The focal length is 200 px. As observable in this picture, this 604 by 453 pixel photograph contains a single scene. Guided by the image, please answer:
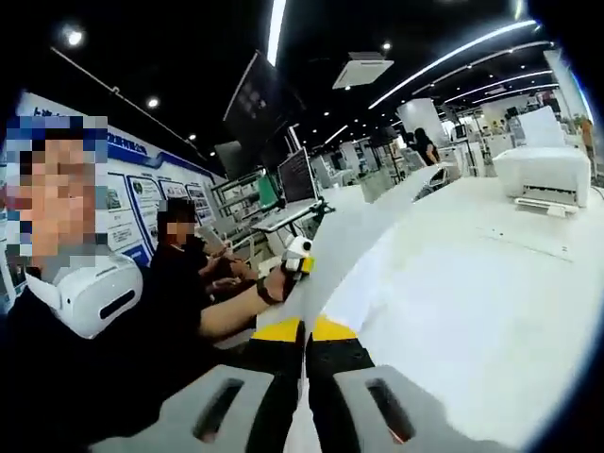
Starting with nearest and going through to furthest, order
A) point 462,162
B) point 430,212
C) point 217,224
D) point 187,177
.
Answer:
point 430,212, point 462,162, point 187,177, point 217,224

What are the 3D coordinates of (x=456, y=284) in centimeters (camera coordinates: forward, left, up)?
(26.5, -27.3, -9.9)

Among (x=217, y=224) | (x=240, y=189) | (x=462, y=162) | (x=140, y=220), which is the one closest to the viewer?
(x=140, y=220)

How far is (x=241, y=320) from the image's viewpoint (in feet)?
1.441

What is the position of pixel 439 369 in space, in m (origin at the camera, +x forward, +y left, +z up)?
(0.150, -0.164, -0.169)

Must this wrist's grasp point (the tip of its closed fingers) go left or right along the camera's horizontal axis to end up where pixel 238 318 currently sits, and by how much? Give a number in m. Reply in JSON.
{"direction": "left", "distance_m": 0.171}

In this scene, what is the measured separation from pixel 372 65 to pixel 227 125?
275.9 cm

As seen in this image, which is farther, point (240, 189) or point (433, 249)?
point (240, 189)

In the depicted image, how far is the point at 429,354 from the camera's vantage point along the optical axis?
0.179 meters

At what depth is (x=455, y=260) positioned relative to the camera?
0.322 metres

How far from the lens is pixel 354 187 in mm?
2128

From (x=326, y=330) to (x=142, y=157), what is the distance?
2.869m

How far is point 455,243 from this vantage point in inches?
14.74

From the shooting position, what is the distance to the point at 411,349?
20.3 cm

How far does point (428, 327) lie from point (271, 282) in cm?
34.0

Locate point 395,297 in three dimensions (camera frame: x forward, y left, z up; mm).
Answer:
(320, -171, -126)

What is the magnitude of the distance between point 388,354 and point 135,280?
0.374m

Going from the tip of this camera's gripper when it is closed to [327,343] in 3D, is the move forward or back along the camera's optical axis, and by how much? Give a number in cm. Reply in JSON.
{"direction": "back", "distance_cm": 4.5}

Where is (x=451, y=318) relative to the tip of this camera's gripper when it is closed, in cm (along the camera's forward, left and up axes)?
(8.2, -20.9, -7.7)

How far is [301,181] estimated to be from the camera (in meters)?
0.896

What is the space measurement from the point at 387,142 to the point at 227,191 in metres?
4.320

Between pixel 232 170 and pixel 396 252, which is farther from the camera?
pixel 232 170

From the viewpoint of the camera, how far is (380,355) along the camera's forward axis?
0.220m

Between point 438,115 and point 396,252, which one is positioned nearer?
point 396,252

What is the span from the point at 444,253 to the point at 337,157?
16.617ft

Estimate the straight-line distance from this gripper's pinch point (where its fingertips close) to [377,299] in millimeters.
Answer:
261

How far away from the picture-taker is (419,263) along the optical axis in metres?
0.380
